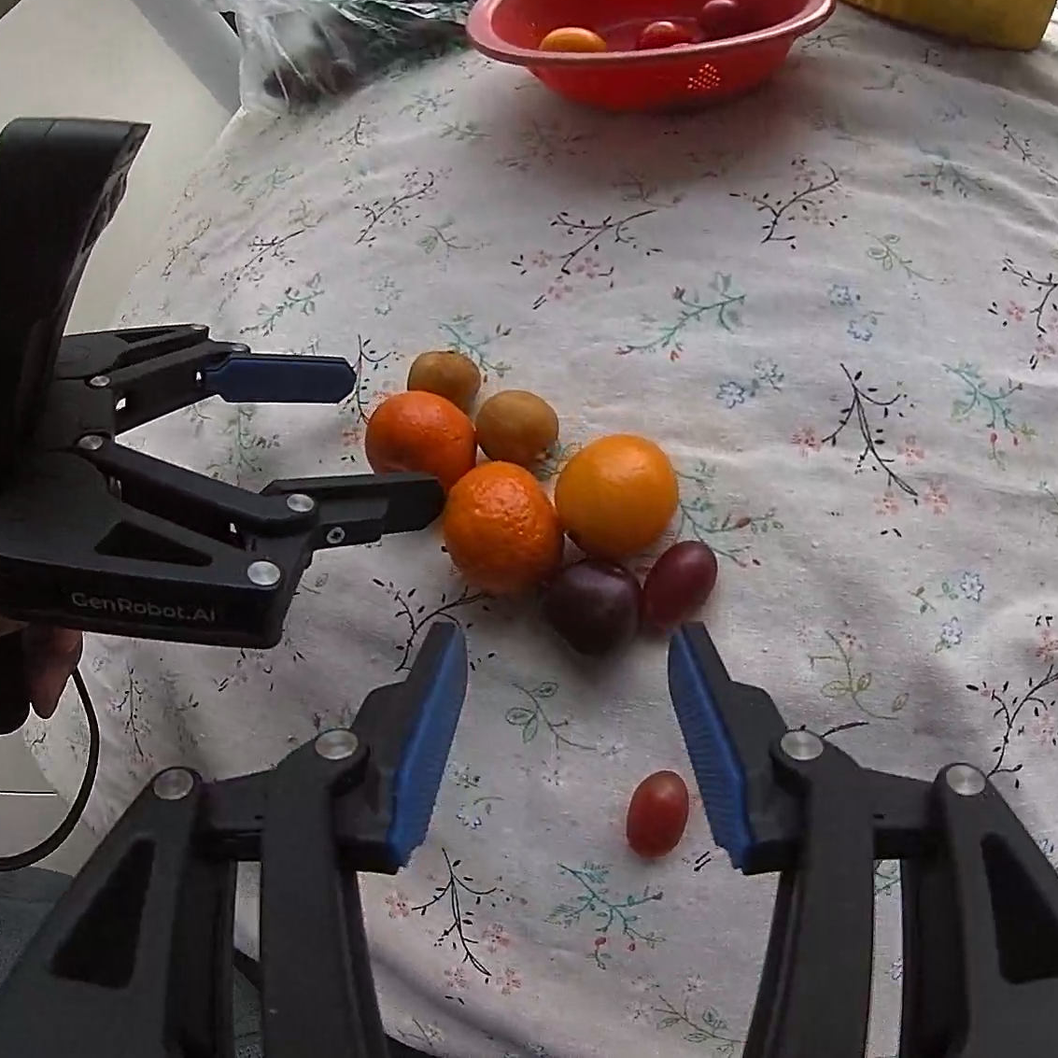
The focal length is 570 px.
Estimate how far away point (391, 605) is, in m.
0.196
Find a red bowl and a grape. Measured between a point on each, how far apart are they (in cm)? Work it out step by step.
Red bowl: at (506, 19), depth ≈ 24.7 cm
Grape: at (683, 579), depth ≈ 15.9 cm
Gap in the image plane ≈ 30.5 cm
Depth gap = 24.7 − 15.9 = 8.8 cm
Straight-line distance = √(gap in the image plane² + depth gap²) = √(30.5² + 8.8²) = 31.7 cm
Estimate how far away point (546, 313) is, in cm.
22.0
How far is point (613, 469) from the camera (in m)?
0.162
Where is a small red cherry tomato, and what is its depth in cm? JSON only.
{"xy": [662, 802], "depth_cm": 14.5}
